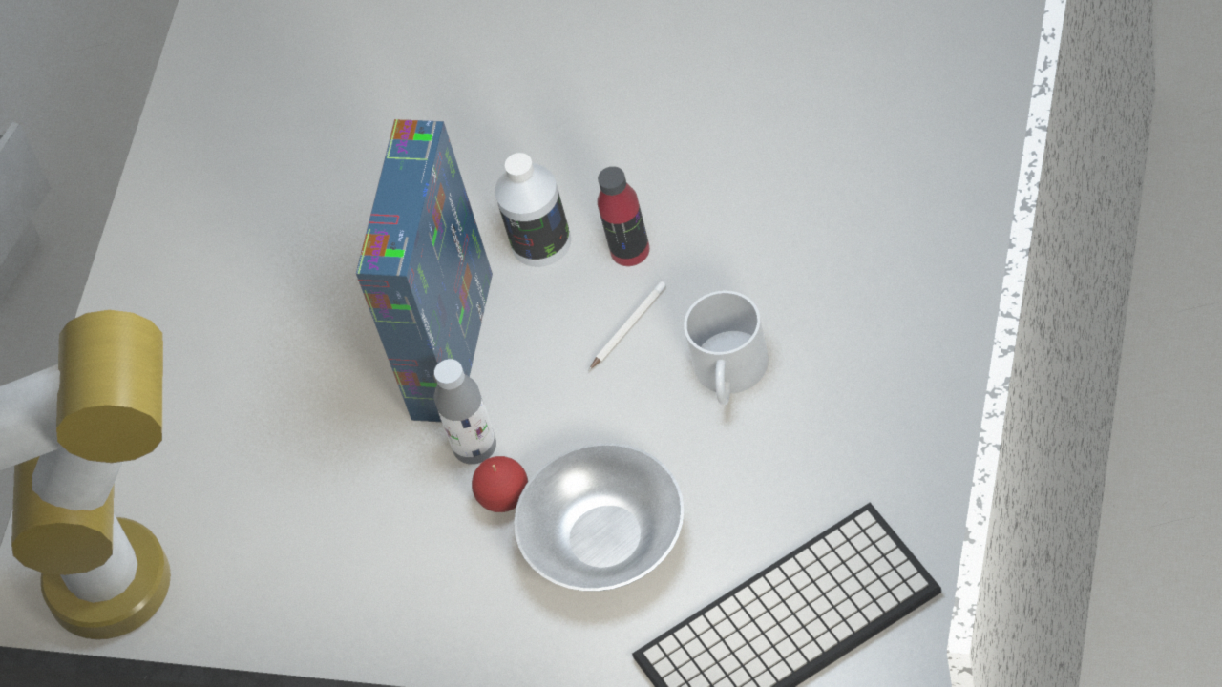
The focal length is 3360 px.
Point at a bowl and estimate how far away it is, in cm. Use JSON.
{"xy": [599, 516], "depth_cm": 360.1}
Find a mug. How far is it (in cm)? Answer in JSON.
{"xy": [726, 343], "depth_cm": 369.9}
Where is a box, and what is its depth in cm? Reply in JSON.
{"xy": [423, 262], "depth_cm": 352.4}
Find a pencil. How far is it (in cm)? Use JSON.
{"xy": [628, 323], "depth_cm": 372.8}
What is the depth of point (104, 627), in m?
3.59
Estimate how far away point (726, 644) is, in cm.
347.9
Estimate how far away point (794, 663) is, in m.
3.45
